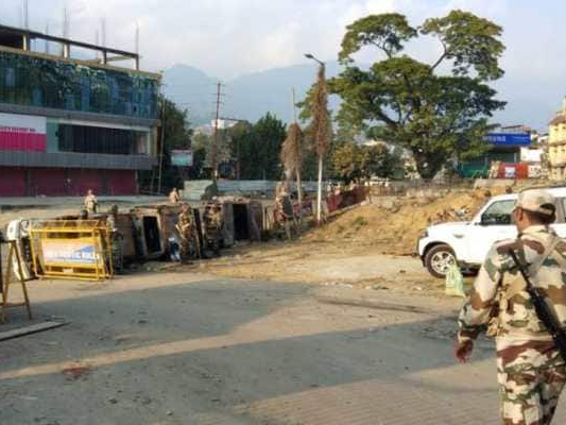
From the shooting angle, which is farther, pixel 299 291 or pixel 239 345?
pixel 299 291

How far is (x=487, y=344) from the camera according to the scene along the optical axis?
8.87 m

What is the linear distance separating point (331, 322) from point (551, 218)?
6.56 metres

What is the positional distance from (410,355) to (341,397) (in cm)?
207

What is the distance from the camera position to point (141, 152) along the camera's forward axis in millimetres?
69130

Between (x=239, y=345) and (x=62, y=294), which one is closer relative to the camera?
(x=239, y=345)

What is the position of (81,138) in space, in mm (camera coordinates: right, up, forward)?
(-18543, 6788, 63030)

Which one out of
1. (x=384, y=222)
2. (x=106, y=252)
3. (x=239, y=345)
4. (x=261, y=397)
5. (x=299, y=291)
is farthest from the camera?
(x=384, y=222)

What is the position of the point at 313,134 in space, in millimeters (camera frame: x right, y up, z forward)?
(1431, 3642, 32518)

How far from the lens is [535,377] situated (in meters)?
3.85

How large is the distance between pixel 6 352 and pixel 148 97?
63352mm

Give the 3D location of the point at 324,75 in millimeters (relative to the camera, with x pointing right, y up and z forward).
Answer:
(1933, 6392, 32668)

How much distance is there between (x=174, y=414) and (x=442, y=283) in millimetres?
9967

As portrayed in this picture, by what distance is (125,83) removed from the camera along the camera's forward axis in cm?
6713

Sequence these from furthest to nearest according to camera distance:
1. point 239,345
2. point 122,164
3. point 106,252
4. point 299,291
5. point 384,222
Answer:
1. point 122,164
2. point 384,222
3. point 106,252
4. point 299,291
5. point 239,345

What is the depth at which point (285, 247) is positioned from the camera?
2442cm

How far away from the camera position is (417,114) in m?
51.7

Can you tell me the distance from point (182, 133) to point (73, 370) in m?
72.6

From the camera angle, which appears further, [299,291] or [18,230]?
[18,230]

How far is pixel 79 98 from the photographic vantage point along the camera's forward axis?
62589mm

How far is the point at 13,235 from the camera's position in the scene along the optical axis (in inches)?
702

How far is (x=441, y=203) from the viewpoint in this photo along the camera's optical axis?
28368mm

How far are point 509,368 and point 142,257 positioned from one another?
1697 centimetres
